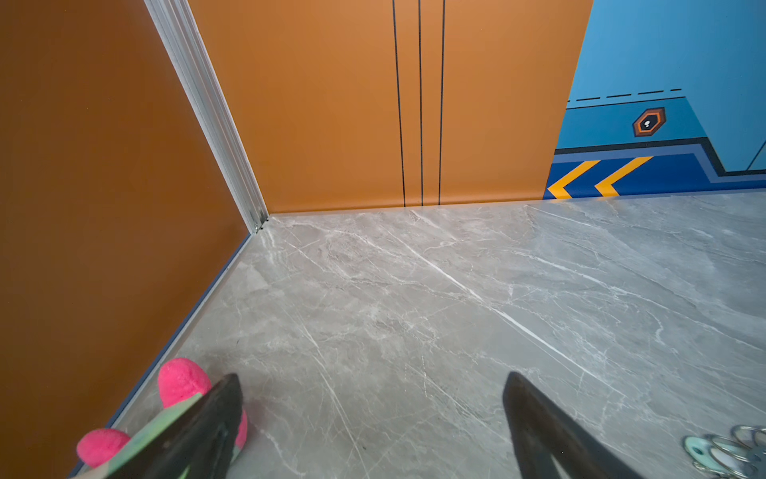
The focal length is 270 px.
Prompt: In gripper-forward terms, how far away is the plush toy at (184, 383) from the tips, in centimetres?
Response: Roughly 9.7 cm

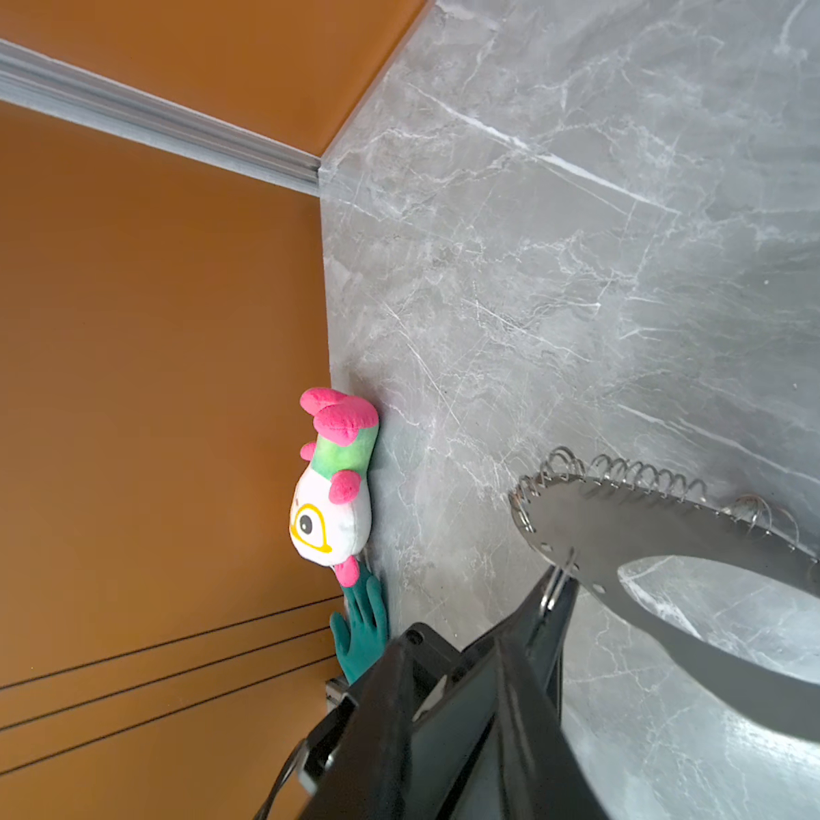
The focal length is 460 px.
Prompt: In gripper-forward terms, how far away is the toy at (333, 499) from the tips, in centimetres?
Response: Roughly 32.8 cm

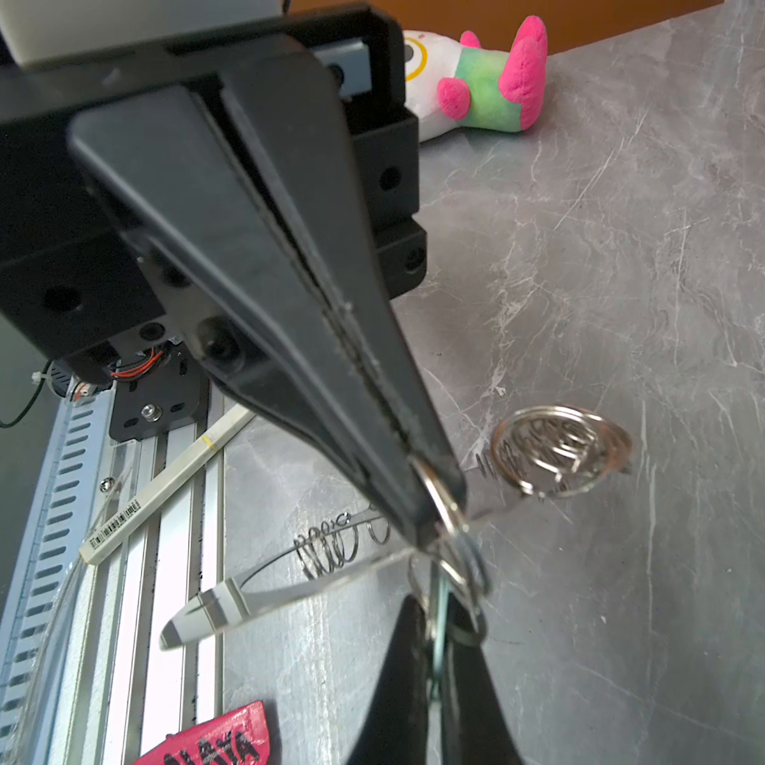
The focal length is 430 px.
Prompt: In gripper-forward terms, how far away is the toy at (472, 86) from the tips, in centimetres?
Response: Roughly 41.7 cm

